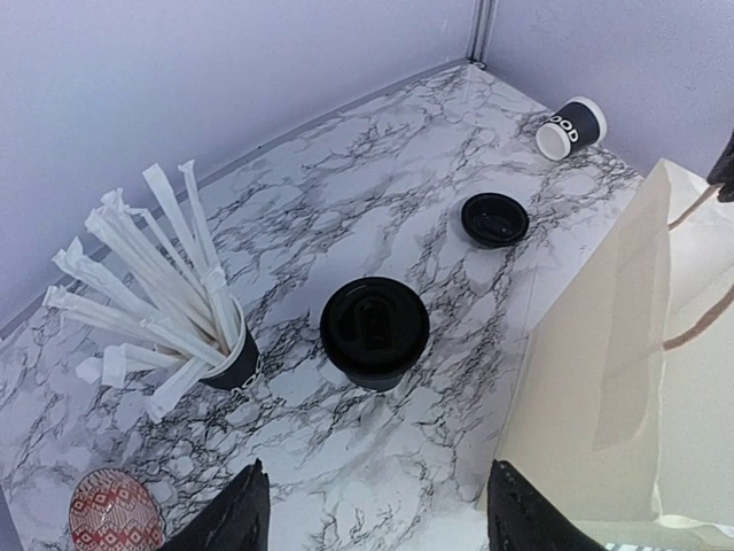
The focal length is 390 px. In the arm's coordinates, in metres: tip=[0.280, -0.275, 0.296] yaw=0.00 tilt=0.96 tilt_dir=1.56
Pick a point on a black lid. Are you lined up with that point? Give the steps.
Black lid: at (373, 318)
Spot straight below the gripper: (375, 488)
Gap right in the image ≈ -0.001 m
Gap up in the image ≈ 0.129 m
Image right, in the arm's axes = (cos(yaw), sin(yaw)) = (cos(0.00), sin(0.00)) = (1.000, 0.000)
Image up, in the arm's axes = (-sin(yaw), cos(yaw)) = (0.000, 1.000)
Move = gap right * image right + gap up * image up = -0.001 * (1.000, 0.000) + 0.129 * (0.000, 1.000) = (-0.001, 0.129) m
Goal = tip + move = (0.280, -0.275) + (-0.001, 0.129) = (0.279, -0.146) m
Distance to move = sqrt((-0.001)^2 + 0.129^2) = 0.129 m
Lined up (within 0.02 m)? 0.129 >= 0.02, so no
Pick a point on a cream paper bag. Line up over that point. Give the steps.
Cream paper bag: at (617, 429)
Spot straight below the gripper: (375, 488)
Gap right in the image ≈ 0.112 m
Gap up in the image ≈ 0.014 m
Image right, in the arm's axes = (cos(yaw), sin(yaw)) = (cos(0.00), sin(0.00)) = (1.000, 0.000)
Image up, in the arm's axes = (-sin(yaw), cos(yaw)) = (0.000, 1.000)
Move = gap right * image right + gap up * image up = 0.112 * (1.000, 0.000) + 0.014 * (0.000, 1.000) = (0.112, 0.014) m
Goal = tip + move = (0.280, -0.275) + (0.112, 0.014) = (0.392, -0.261) m
Distance to move = sqrt(0.112^2 + 0.014^2) = 0.113 m
Lined up before the move (within 0.02 m)? 0.113 >= 0.02, so no
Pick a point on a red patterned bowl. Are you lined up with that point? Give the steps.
Red patterned bowl: at (112, 511)
Spot straight below the gripper: (375, 488)
Gap right in the image ≈ -0.284 m
Gap up in the image ≈ -0.058 m
Image right, in the arm's axes = (cos(yaw), sin(yaw)) = (cos(0.00), sin(0.00)) = (1.000, 0.000)
Image up, in the arm's axes = (-sin(yaw), cos(yaw)) = (0.000, 1.000)
Move = gap right * image right + gap up * image up = -0.284 * (1.000, 0.000) + (-0.058) * (0.000, 1.000) = (-0.284, -0.058) m
Goal = tip + move = (0.280, -0.275) + (-0.284, -0.058) = (-0.004, -0.333) m
Distance to move = sqrt((-0.284)^2 + (-0.058)^2) = 0.290 m
Lined up (within 0.02 m)? 0.290 >= 0.02, so no
